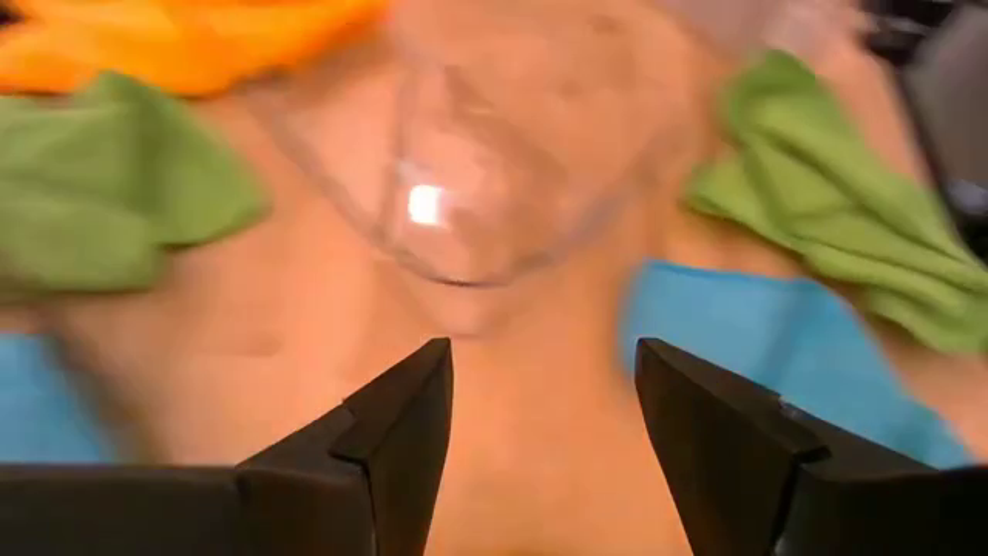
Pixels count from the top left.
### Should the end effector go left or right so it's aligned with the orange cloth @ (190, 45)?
left

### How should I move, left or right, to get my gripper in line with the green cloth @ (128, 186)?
left

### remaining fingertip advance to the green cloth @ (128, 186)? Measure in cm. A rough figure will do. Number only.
20

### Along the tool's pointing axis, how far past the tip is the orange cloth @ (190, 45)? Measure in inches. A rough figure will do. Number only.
12

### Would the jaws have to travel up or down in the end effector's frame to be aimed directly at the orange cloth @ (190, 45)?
up

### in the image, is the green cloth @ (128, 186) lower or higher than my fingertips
higher

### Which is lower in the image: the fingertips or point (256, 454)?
point (256, 454)

